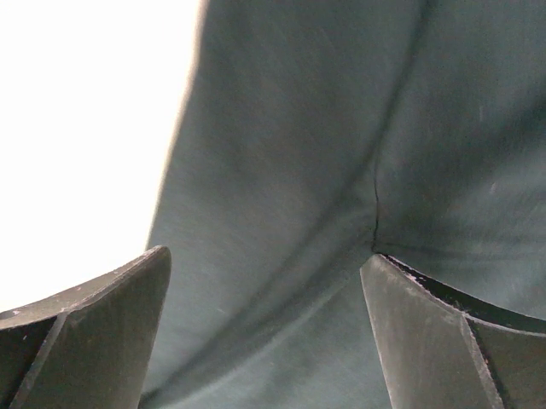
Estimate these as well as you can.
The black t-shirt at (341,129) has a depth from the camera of 14.0 cm.
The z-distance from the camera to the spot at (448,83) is 11.7 cm.
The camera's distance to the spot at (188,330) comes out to 24.2 cm.
